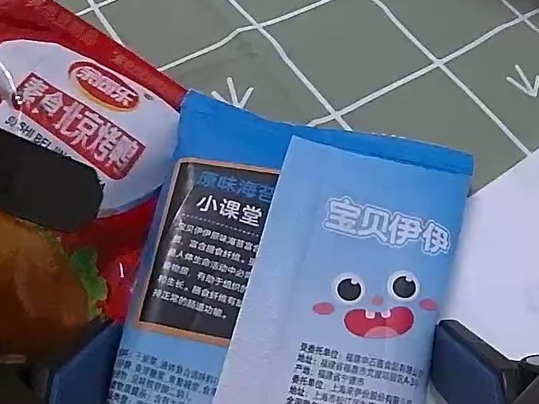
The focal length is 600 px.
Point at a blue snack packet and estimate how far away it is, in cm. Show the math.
Location: (297, 270)
Edge pixels: (135, 290), (428, 355)
Span in pixels = √((428 - 135)² + (355 - 290)²) = 300 px
Real span ≈ 6.8 cm
Depth = focal length · real span / span in pixels = 600 · 6.8 / 300 = 13.6 cm
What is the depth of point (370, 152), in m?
0.153
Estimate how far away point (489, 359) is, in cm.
10.8
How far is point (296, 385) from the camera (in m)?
0.122
